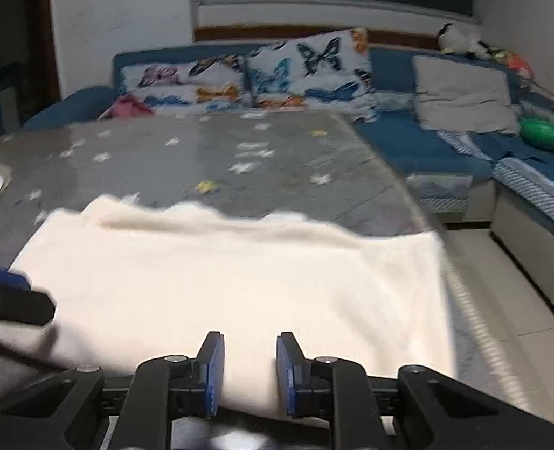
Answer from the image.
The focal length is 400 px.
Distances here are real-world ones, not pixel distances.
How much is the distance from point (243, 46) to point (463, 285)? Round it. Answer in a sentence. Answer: The direct distance between point (243, 46) and point (463, 285) works out to 189 centimeters.
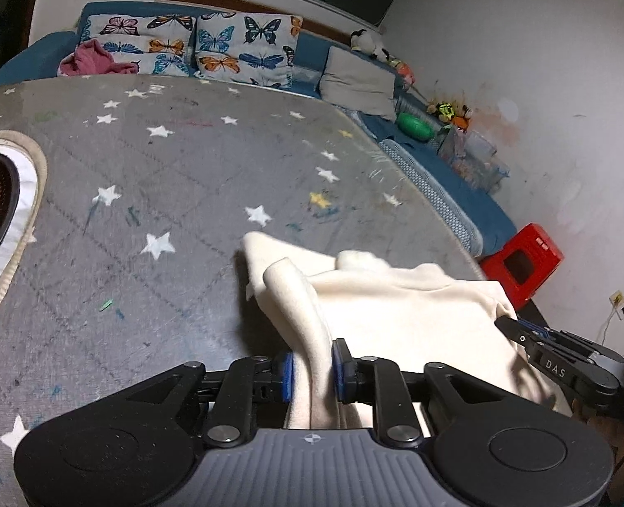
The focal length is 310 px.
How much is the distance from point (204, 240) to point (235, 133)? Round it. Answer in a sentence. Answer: The direct distance between point (204, 240) and point (235, 133) works out to 18 centimeters.
